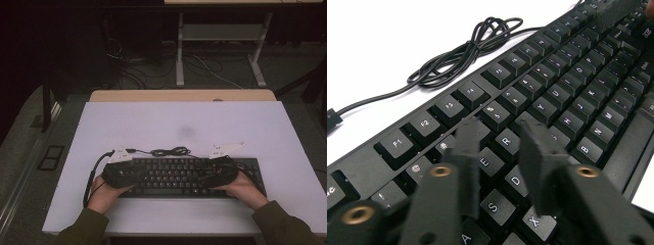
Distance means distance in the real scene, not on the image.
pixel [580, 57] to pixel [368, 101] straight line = 6.8 in
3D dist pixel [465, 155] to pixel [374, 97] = 4.1 in
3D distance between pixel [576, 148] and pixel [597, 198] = 3.3 in
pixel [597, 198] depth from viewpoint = 2.3 in
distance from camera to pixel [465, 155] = 2.8 in
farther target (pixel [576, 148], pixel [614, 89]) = pixel [614, 89]
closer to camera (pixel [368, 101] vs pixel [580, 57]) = pixel [368, 101]
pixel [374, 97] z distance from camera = 5.7 in
